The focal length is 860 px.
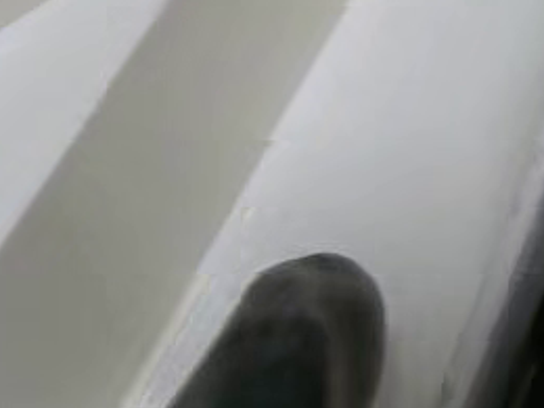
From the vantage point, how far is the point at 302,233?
0.410 feet

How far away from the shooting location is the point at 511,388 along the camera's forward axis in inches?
3.82

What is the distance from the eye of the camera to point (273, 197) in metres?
0.13

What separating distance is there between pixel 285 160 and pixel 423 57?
2.7cm

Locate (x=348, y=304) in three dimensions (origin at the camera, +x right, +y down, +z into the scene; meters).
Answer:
(0.009, 0.011, 0.093)

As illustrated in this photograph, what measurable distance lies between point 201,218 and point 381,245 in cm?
3.2

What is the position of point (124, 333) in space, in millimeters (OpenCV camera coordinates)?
(-21, 19, 129)

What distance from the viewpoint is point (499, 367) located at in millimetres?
97

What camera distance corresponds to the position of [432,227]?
116 mm

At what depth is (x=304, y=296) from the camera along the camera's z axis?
0.288 feet

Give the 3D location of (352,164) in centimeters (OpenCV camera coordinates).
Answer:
(1.2, -0.6, 12.8)

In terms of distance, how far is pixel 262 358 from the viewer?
72mm

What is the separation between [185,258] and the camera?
0.14 meters

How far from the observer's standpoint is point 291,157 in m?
0.14
